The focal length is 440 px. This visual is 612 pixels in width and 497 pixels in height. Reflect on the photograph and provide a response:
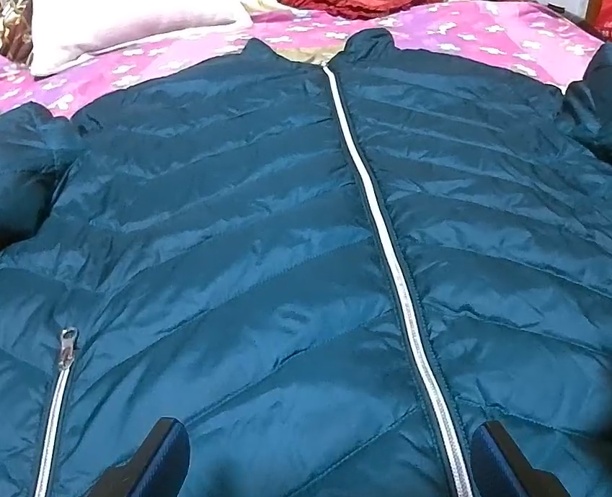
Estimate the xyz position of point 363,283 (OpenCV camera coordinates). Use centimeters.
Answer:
(2.9, 1.8, 22.4)

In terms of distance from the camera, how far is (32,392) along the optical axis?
0.614 feet

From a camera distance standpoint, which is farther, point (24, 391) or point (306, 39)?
point (306, 39)

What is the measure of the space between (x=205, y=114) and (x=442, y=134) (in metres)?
0.210

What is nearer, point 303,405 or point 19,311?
point 303,405

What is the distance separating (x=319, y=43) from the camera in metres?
0.637

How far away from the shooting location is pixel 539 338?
0.633 feet

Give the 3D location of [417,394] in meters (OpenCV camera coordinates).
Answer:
(0.047, 0.060, 0.174)

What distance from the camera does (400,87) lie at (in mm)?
428

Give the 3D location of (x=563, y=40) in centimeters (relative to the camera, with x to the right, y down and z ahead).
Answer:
(48.2, -42.6, 69.0)

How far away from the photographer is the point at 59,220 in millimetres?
291

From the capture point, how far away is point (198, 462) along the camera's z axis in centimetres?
15.2

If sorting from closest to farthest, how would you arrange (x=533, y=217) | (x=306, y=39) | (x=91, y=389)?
1. (x=91, y=389)
2. (x=533, y=217)
3. (x=306, y=39)

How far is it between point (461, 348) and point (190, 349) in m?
0.125

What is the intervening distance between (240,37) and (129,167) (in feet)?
1.538

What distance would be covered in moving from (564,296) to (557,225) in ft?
0.225

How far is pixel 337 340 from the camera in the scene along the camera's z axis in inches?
7.68

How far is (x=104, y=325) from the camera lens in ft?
0.704

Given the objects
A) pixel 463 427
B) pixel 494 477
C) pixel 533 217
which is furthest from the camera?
pixel 533 217

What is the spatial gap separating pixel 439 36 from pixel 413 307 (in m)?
0.651

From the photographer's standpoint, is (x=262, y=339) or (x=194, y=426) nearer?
(x=194, y=426)

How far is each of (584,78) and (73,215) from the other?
1.670 feet

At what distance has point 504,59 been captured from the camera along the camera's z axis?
619 millimetres
